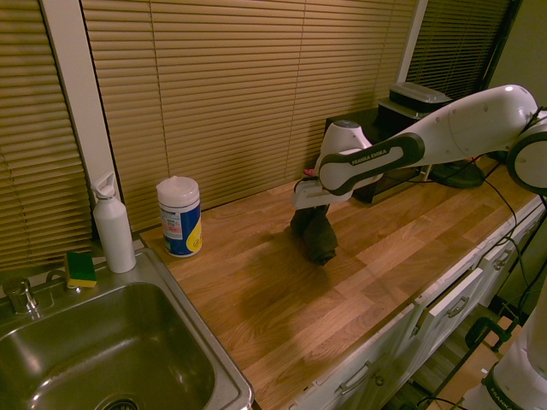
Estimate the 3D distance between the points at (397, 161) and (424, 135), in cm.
6.6
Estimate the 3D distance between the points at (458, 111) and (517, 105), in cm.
8.6
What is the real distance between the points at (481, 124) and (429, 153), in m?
0.095
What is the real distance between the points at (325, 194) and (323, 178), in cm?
18.3
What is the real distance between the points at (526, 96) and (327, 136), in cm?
40.9
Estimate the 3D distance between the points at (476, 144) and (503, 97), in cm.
8.3
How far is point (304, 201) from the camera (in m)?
0.935
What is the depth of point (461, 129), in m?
0.593
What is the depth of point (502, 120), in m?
0.549
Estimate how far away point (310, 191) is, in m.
0.922
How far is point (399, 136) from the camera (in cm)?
65.4
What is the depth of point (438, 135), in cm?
62.1
